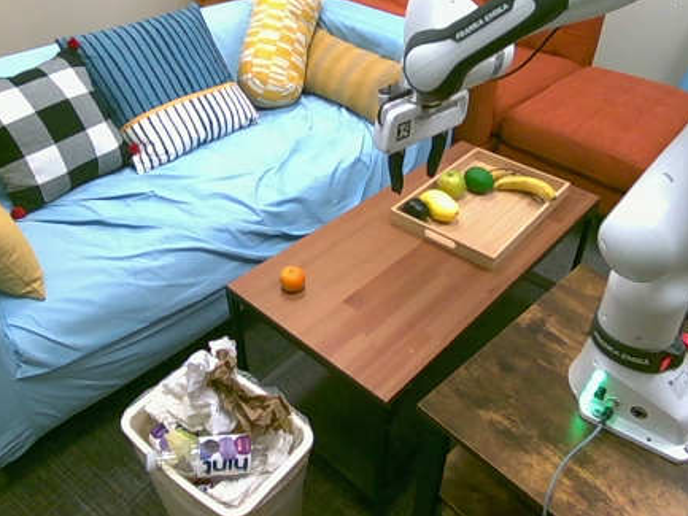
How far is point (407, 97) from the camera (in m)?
1.019
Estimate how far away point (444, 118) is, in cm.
108.8
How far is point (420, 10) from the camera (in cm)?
93.9
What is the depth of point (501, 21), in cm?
77.8
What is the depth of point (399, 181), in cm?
109.7
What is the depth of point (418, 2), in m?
0.939
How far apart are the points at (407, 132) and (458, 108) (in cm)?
12.6
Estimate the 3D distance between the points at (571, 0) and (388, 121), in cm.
34.4
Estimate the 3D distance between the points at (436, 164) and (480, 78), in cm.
26.6
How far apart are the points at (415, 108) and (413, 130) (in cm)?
4.1
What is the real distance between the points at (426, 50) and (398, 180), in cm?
29.6
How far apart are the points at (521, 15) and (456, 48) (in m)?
0.097
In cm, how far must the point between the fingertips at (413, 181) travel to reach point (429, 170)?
4.2
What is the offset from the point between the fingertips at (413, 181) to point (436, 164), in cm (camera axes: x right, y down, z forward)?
4.1, -3.2, 0.2
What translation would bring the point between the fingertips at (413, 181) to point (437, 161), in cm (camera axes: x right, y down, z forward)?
4.3, -3.8, 0.0
